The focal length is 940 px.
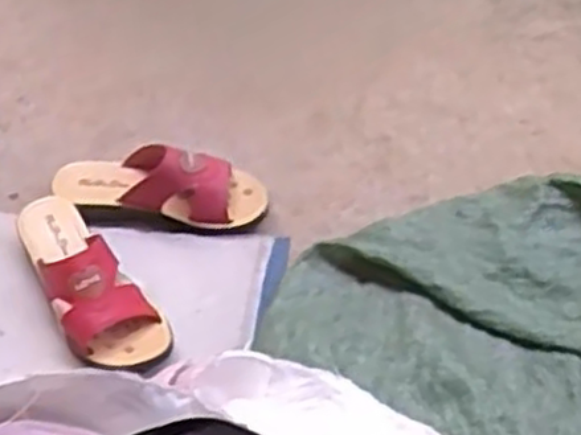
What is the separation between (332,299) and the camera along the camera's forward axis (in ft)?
3.06

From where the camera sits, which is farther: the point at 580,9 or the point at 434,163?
the point at 580,9

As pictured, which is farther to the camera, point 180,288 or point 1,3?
point 1,3

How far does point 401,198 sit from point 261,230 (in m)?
0.16

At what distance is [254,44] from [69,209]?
0.36 m

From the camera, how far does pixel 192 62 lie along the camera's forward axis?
117.9cm

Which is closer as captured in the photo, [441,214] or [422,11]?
[441,214]

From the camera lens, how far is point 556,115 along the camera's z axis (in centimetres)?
110.7

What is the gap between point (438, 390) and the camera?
85.0 cm

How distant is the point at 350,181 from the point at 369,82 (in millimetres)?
171

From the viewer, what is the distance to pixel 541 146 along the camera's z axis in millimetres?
1063

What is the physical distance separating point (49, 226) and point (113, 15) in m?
0.42

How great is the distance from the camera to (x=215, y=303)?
940 mm

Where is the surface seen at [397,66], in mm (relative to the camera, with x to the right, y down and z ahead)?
(131, -184, 1150)

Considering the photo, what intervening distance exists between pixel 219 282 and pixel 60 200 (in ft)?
0.62

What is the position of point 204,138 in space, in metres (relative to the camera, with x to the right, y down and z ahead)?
(-0.101, -0.094, 1.098)

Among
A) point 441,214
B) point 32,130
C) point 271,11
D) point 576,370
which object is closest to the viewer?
point 576,370

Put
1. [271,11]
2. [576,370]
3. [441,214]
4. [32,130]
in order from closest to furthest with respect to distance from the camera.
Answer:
[576,370] < [441,214] < [32,130] < [271,11]

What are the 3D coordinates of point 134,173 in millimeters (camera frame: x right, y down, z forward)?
(-171, -48, 1017)

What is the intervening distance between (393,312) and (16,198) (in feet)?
1.43

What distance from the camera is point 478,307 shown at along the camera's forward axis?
2.966 ft

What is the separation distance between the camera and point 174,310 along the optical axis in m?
0.94

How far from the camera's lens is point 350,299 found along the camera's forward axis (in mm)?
931
